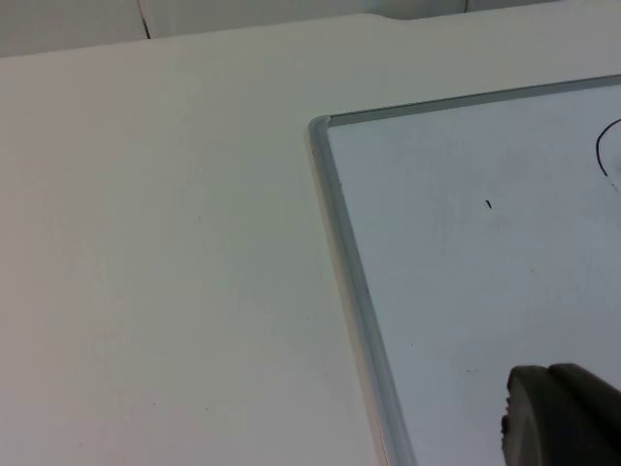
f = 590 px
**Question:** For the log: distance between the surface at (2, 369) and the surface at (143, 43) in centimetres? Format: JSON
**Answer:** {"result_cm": 43.1}

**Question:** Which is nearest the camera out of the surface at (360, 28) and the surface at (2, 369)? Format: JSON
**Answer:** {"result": "surface at (2, 369)"}

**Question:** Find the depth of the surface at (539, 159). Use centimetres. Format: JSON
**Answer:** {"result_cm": 54.7}

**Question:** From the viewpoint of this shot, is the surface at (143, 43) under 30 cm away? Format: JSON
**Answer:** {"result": false}

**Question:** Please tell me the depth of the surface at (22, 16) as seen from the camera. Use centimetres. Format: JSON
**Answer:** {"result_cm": 66.8}

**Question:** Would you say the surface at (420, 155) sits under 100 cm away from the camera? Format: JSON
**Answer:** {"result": true}

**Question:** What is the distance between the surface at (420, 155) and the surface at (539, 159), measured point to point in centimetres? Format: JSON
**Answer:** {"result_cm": 10.7}

